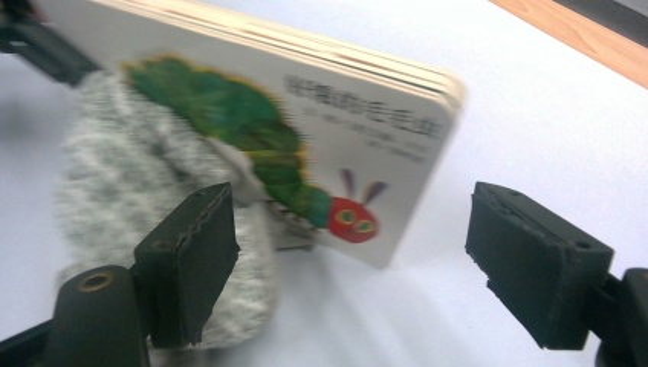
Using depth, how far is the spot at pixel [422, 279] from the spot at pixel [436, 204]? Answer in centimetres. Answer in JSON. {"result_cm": 5.2}
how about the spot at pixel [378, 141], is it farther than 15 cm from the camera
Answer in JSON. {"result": false}
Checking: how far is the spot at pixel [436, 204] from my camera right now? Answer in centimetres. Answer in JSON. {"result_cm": 21.8}
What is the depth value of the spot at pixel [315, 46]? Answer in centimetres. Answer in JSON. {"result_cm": 10.7}
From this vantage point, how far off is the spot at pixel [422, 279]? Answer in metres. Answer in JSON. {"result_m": 0.193}
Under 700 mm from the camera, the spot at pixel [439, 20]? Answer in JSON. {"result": true}
